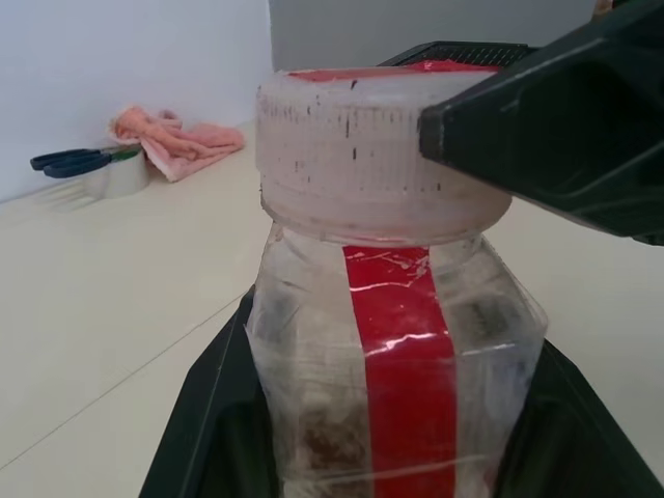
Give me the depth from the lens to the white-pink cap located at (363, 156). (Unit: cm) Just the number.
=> 5.4
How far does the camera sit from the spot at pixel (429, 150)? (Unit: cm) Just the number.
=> 5.4
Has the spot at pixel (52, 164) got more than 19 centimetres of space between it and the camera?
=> yes
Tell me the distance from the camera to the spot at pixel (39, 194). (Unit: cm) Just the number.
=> 51.6
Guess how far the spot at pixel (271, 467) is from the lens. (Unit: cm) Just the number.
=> 6.3
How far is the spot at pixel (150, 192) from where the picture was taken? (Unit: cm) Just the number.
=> 51.5
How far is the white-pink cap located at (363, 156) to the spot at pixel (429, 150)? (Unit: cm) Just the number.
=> 0.9
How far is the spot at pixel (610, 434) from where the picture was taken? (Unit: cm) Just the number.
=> 5.6
